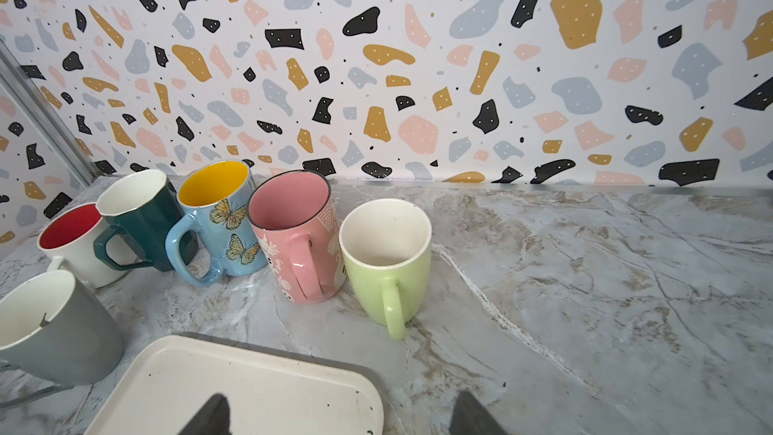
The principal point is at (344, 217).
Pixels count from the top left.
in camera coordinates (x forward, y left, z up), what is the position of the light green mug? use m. (0.331, -0.045, -0.008)
